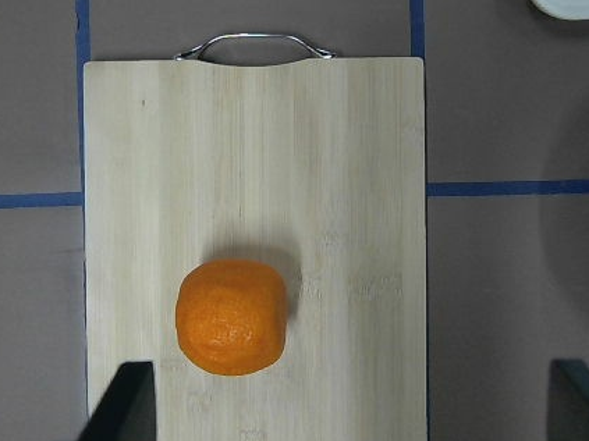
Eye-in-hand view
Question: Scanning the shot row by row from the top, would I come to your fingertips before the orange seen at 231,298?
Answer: no

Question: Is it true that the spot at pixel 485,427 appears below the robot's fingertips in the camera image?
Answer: yes

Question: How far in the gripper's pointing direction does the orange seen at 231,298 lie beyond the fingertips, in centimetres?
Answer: about 23.0 cm

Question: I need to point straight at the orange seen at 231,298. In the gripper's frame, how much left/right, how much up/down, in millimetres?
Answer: left by 52 mm and down by 60 mm

